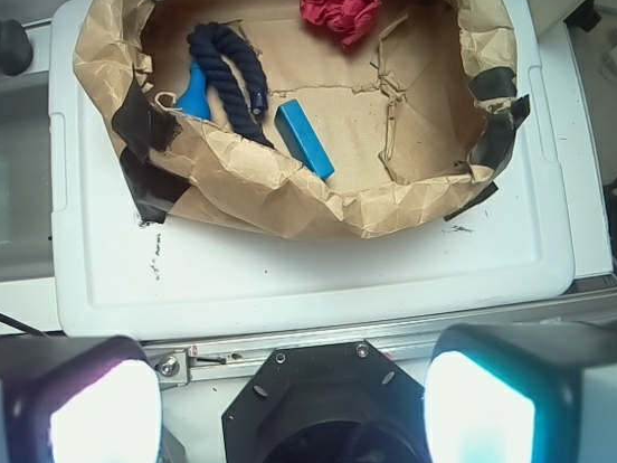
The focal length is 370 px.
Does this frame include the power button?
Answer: no
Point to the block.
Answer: (305, 138)
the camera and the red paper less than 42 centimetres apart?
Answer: yes
